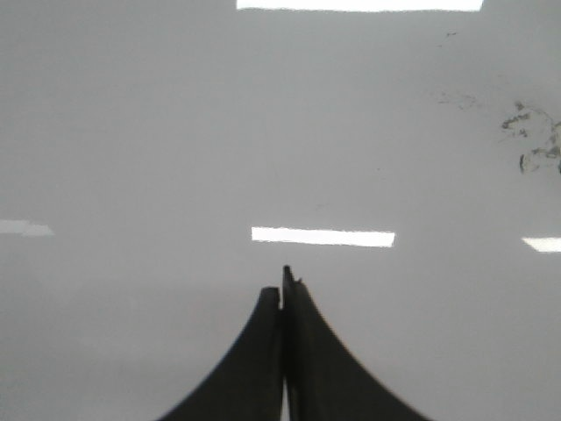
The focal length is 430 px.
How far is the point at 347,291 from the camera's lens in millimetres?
334

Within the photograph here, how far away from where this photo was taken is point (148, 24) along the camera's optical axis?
360 mm

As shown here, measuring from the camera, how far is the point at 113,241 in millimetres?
339

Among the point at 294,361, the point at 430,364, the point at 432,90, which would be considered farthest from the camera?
the point at 432,90

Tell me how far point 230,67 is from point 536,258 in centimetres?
28.3

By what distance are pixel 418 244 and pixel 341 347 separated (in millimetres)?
273

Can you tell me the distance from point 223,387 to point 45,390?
324 mm

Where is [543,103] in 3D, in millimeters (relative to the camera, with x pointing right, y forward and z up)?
(215, 352, 79)

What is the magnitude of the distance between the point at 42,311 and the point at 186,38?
0.24 meters

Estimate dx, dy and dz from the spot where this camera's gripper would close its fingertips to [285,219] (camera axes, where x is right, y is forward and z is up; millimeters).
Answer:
(3, 224, 17)

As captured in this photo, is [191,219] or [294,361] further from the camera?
[191,219]

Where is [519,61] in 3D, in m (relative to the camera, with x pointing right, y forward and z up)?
(0.197, 0.356, 0.113)

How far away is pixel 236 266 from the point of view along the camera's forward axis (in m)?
0.34

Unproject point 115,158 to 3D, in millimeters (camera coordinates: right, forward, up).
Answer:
(-130, 347, 34)

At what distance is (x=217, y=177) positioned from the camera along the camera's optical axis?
0.34 metres

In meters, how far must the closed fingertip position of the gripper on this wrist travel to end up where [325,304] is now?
0.22

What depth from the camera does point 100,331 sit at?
1.084ft

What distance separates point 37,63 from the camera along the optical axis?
0.36 metres

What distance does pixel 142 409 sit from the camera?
0.32 metres

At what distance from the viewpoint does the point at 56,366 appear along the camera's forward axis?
32.7 cm

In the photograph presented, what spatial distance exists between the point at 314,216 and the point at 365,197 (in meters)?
0.04

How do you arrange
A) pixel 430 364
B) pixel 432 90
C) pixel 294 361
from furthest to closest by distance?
pixel 432 90, pixel 430 364, pixel 294 361

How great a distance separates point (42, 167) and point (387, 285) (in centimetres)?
28.6

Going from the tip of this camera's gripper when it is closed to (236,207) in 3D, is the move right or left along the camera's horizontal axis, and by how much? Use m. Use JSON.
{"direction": "left", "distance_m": 0.036}

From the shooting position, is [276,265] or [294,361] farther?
[276,265]

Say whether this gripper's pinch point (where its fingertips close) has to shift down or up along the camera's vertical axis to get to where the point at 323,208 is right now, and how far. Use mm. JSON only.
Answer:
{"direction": "up", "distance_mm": 26}
